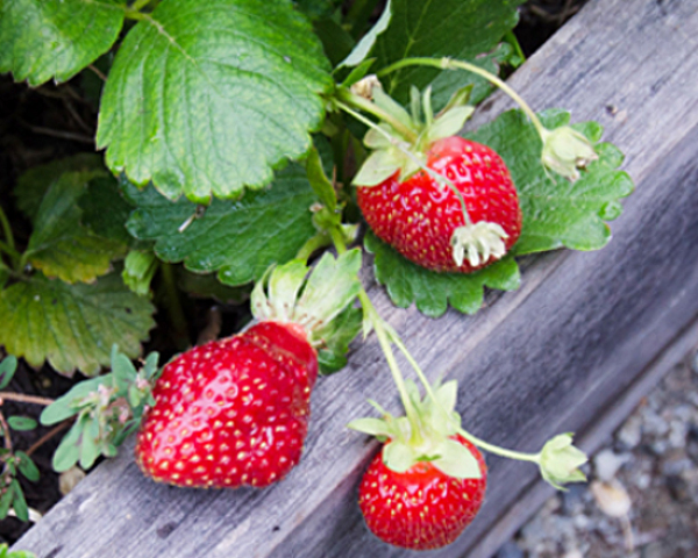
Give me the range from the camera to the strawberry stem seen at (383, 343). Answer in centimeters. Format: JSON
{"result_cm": 21.6}
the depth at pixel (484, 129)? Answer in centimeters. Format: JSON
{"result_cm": 24.2}
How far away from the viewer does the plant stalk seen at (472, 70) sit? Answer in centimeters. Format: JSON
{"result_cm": 21.1}
